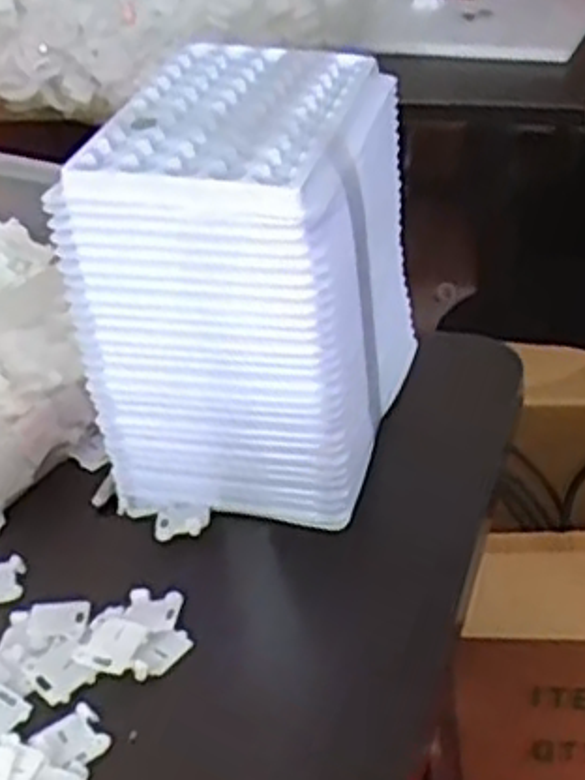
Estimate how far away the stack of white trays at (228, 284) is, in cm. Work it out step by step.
Edges: (228, 44), (228, 512)
Physical span ≈ 19.1 cm
Span in the image = 512 - 44 = 468 px
Focal length ≈ 1070 px
Depth = focal length × physical span / span in the image = 1070 × 19.1 / 468 = 43.7 cm
